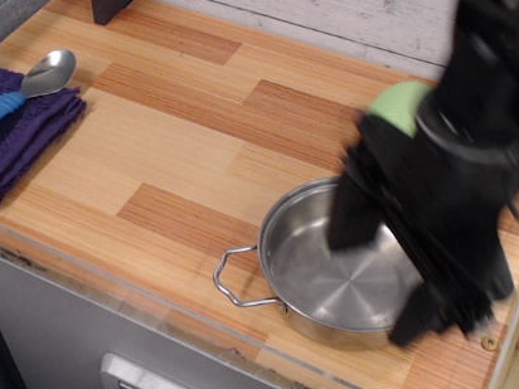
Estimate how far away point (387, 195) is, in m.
0.33
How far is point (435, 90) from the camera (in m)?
0.28
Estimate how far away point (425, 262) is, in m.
0.31
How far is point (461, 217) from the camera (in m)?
0.30
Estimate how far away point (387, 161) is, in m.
0.32
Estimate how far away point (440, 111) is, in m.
0.28
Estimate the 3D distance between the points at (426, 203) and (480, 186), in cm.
2.1
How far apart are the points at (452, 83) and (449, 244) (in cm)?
6.5
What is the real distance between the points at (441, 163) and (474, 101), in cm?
3.0
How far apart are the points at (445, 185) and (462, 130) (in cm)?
2.4
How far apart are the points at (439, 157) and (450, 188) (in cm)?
1.2
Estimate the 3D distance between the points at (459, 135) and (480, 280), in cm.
5.7
